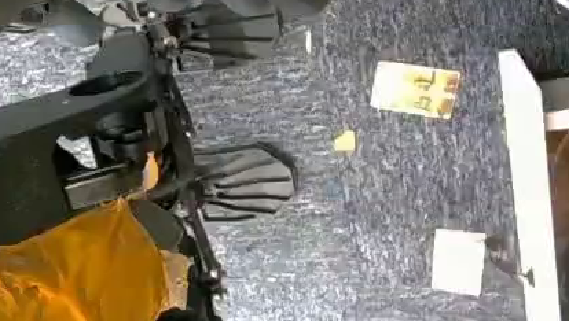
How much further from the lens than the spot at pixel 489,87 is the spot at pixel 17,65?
Approx. 0.097 meters
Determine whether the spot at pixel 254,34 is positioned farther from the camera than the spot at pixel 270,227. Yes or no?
No
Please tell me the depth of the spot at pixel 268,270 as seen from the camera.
Approx. 0.768 meters
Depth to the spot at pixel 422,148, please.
Approx. 0.664 meters
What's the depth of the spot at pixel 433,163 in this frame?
Approx. 0.669 meters
